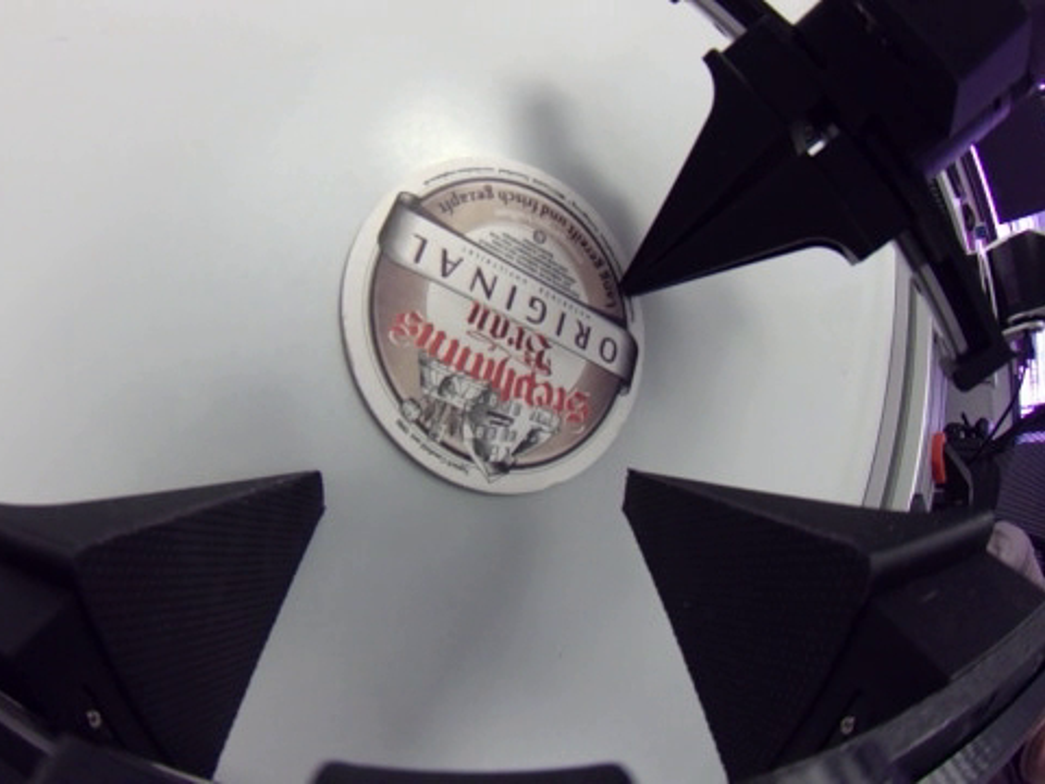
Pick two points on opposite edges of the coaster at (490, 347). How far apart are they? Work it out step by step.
True span ≈ 10.0 cm
Opposite edges: (435, 168), (542, 488)
Span in the image = √((542 − 435)² + (488 − 168)²) = 337 px
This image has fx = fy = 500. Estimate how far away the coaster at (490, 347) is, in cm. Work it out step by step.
Depth = focal length × true span / span in the image = 500 × 10.0 / 337 = 14.8 cm
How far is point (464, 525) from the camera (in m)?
0.13
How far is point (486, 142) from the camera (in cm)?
14.9
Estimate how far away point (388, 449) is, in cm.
12.5
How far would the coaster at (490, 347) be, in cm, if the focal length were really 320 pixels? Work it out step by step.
Depth = focal length × true span / span in the image = 320 × 10.0 / 337 = 9.5 cm
